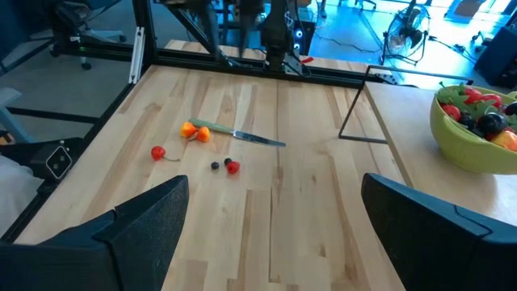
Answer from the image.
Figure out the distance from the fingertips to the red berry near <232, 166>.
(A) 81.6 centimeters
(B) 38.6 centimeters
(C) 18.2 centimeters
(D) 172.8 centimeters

(B)

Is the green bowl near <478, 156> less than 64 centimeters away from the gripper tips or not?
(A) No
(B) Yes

(B)

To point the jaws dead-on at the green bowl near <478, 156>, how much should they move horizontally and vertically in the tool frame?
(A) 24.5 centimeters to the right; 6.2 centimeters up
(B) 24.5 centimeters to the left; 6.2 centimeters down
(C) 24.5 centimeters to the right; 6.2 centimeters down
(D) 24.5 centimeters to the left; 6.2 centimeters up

(C)

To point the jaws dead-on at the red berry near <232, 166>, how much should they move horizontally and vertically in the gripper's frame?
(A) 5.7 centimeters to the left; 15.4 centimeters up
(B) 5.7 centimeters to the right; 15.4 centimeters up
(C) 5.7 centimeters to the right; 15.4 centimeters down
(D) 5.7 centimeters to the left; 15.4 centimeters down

(D)

